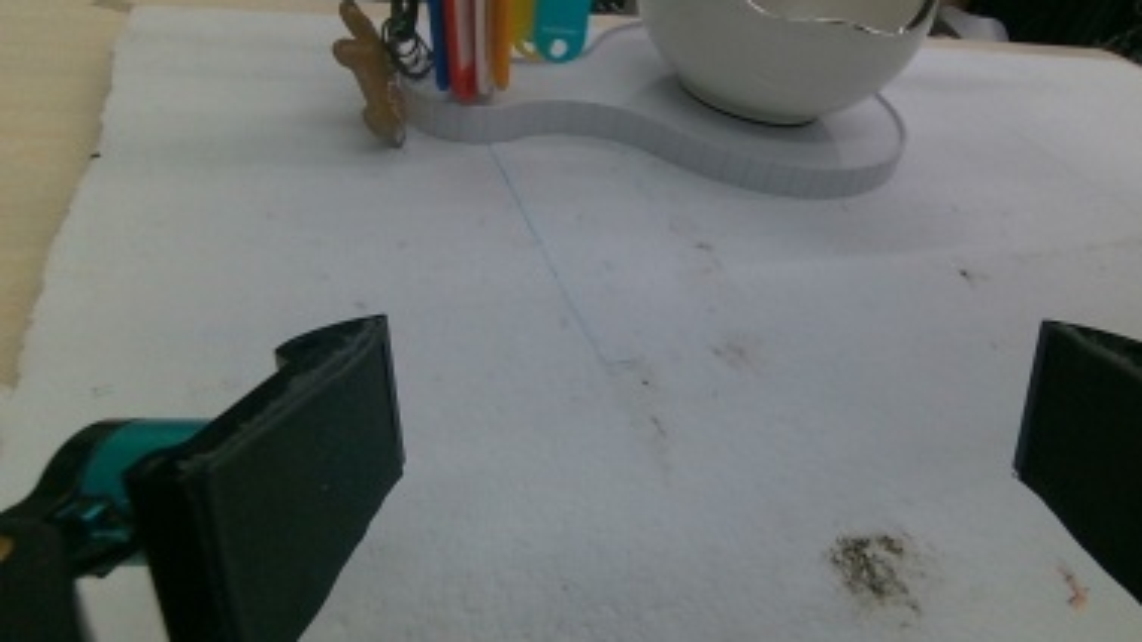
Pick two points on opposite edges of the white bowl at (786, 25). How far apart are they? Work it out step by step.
Physical span ≈ 11.5 cm
Edges: (652, 34), (925, 34)
Span in the image = 925 − 652 = 273 px
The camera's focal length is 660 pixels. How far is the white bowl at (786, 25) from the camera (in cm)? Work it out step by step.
Depth = focal length × physical span / span in the image = 660 × 11.5 / 273 = 27.8 cm
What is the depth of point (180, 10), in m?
0.305
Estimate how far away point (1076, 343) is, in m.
0.080
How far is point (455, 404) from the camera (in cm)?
17.2
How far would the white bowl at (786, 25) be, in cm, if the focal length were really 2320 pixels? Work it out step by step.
Depth = focal length × physical span / span in the image = 2320 × 11.5 / 273 = 97.7 cm
